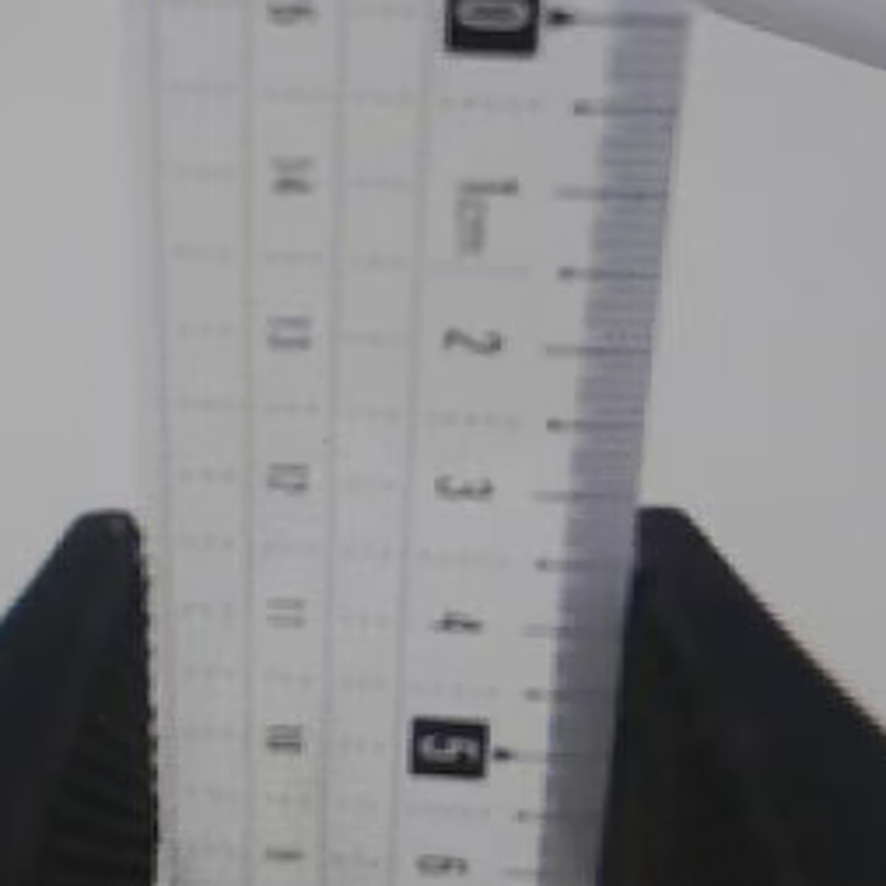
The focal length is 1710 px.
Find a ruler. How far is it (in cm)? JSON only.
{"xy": [414, 117], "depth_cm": 9.1}
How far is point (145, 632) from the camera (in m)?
0.11
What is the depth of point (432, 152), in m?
0.09
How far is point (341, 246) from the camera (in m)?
0.10
